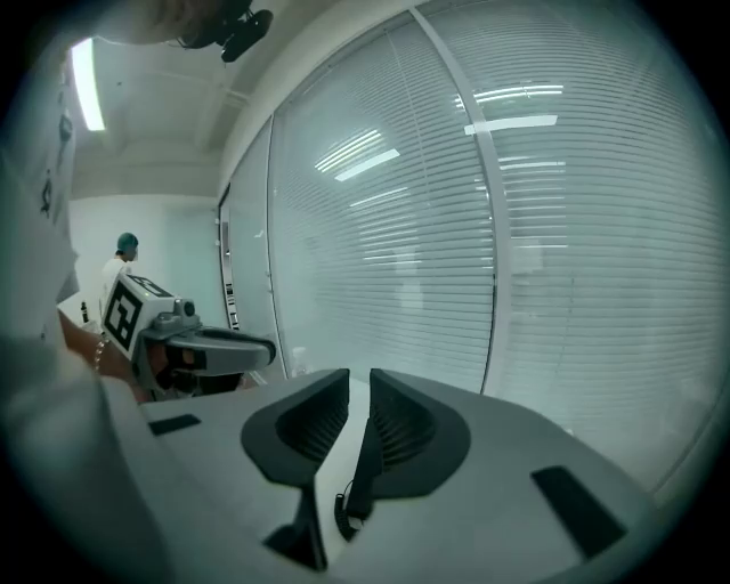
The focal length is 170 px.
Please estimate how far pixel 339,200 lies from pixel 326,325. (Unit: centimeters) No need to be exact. 50 cm
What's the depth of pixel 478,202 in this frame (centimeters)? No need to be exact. 33 cm
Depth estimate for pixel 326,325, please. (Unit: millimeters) 712 mm
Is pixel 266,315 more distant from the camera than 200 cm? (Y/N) N
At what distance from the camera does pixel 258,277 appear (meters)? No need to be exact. 1.08 m
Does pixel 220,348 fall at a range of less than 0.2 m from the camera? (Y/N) Y
